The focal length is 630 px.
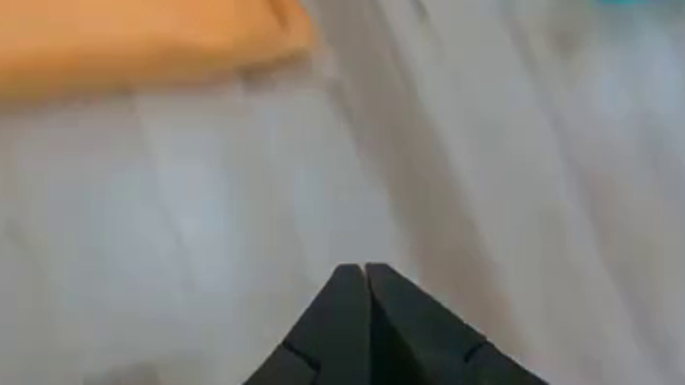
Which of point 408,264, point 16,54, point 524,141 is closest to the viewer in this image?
point 16,54

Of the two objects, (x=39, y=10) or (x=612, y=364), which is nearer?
(x=39, y=10)

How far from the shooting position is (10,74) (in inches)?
7.46

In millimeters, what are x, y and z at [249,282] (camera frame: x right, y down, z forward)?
(-32, 31, 214)

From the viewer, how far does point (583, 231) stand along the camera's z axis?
0.308 meters

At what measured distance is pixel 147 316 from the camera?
0.633 feet

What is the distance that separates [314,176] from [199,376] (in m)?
0.085

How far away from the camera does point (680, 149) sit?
372 millimetres

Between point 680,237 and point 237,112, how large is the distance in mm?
252

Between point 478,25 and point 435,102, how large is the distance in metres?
0.058

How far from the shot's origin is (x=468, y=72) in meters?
0.301

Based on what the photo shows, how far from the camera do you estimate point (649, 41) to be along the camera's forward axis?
39.0 centimetres

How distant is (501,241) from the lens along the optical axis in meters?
0.278

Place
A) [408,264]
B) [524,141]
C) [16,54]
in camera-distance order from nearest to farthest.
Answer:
1. [16,54]
2. [408,264]
3. [524,141]

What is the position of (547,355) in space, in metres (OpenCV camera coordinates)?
(0.086, 0.069, 0.273)

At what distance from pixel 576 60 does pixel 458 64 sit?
0.087 meters

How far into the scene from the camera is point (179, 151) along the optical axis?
214mm

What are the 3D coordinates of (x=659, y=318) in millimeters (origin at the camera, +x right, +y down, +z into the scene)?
(154, 61, 317)

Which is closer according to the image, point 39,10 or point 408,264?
point 39,10

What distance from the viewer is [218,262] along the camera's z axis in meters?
0.210

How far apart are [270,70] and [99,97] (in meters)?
0.068

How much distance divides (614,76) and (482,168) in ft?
0.424

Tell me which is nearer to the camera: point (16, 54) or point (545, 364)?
point (16, 54)
